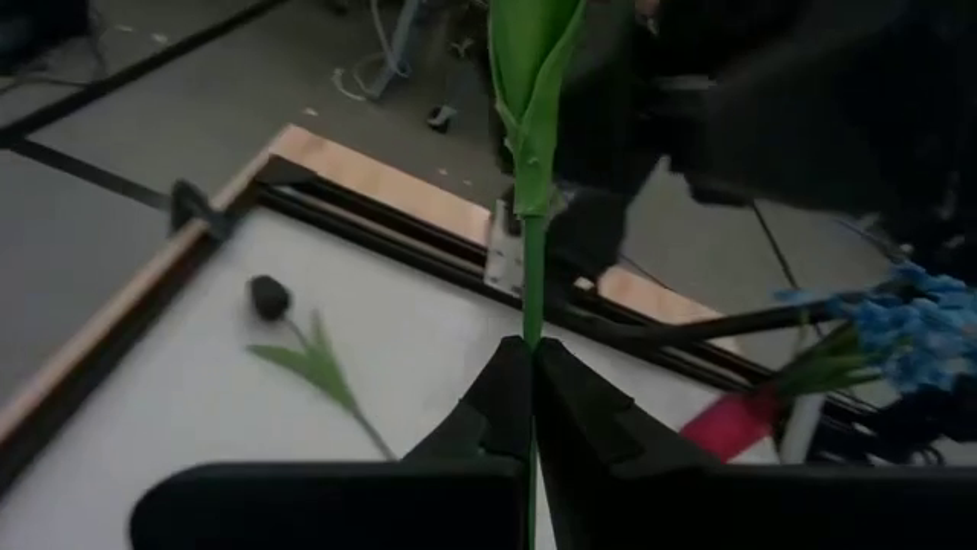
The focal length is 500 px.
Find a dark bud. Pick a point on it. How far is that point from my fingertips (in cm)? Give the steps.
Where the fingertips would meet: pixel (537, 366), depth ≈ 11.0 cm
Dark bud: pixel (269, 295), depth ≈ 46.1 cm
Ahead = object depth − fingertip depth = 46.1 − 11.0 = 35.1 cm
Right of the fingertips ≈ -21.8 cm
Down from the fingertips ≈ -0.4 cm
Total distance = √(ahead² + right² + down²) = √(35.1² + (-21.8)² + (-0.4)²) = 41.3 cm
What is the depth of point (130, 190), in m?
1.60
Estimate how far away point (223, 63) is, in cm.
228.9
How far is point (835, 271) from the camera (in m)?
3.62
